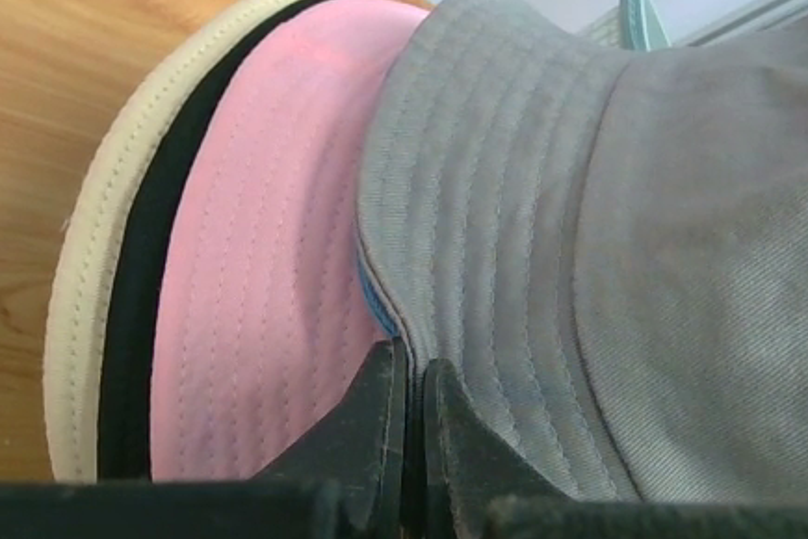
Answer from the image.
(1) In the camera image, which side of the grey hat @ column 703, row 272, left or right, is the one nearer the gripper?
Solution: left
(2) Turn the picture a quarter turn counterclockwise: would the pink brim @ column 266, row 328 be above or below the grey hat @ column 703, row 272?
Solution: below
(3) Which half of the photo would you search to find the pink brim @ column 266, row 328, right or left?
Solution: left
